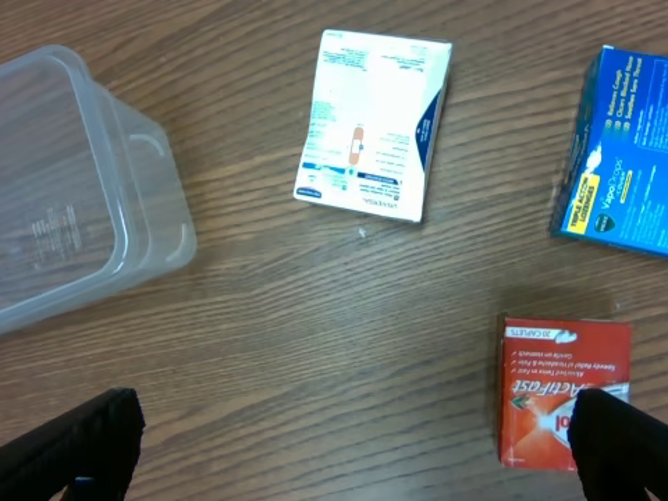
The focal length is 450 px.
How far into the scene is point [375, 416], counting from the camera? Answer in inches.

Roughly 12.1 inches.

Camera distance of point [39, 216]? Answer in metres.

That's 0.362 metres.

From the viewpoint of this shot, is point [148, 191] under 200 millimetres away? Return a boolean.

False

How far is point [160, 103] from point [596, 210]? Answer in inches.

roughly 12.3 inches

